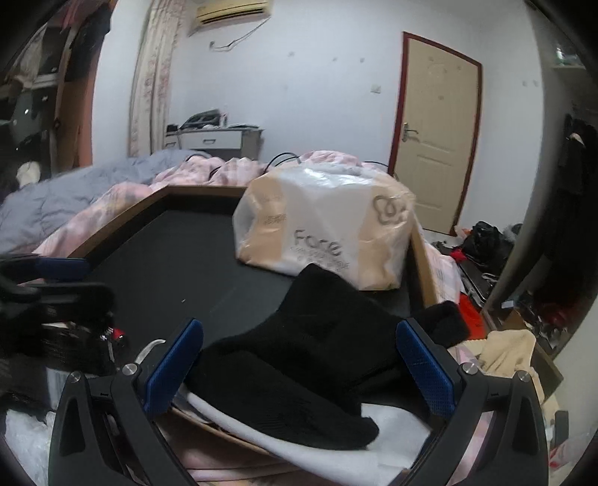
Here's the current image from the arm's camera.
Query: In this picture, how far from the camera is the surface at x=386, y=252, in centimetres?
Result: 14.6
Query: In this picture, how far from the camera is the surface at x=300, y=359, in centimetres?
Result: 9.7
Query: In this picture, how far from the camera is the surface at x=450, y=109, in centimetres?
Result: 144.4
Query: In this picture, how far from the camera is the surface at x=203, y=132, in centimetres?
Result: 152.0
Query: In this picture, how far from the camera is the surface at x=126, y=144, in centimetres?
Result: 119.9
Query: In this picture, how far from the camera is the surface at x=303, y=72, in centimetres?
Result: 152.7
